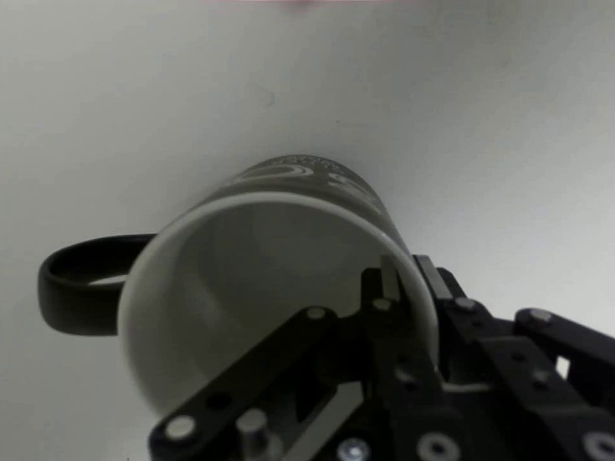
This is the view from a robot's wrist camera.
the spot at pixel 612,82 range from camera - 7.0 inches.
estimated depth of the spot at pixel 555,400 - 3.1 inches.
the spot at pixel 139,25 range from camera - 7.5 inches.
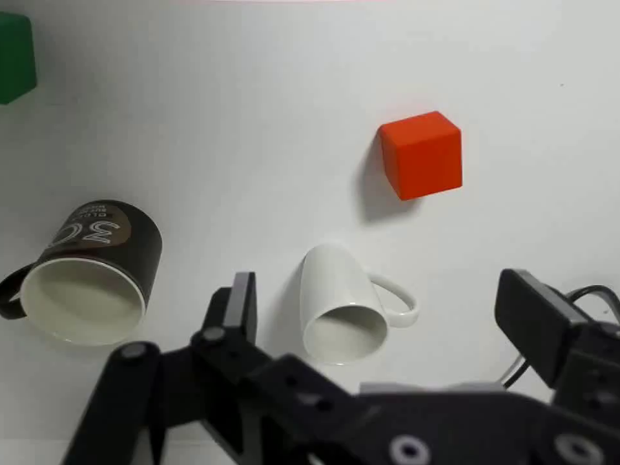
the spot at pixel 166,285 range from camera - 17.2 inches.
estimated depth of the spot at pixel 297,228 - 16.5 inches.
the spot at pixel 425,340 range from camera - 20.5 inches.
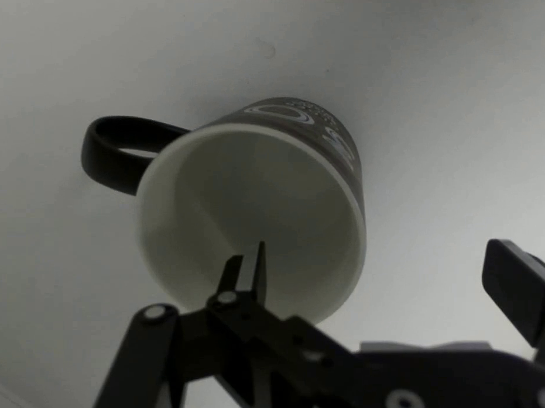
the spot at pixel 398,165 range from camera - 8.6 inches.
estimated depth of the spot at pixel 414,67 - 7.9 inches.
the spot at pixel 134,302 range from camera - 11.5 inches.
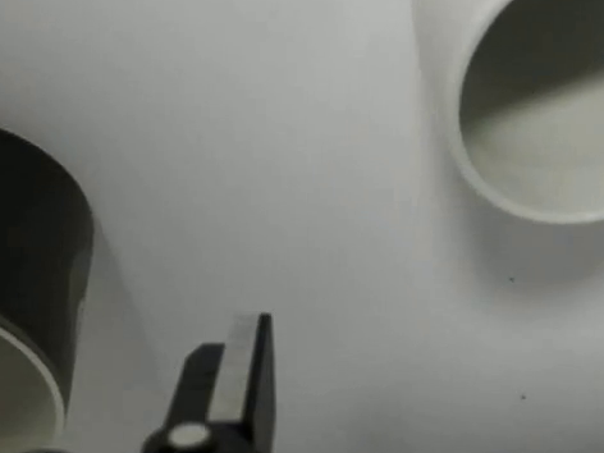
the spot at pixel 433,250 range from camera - 13.5 inches.
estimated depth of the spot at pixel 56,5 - 10.8 inches.
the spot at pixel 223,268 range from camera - 13.4 inches.
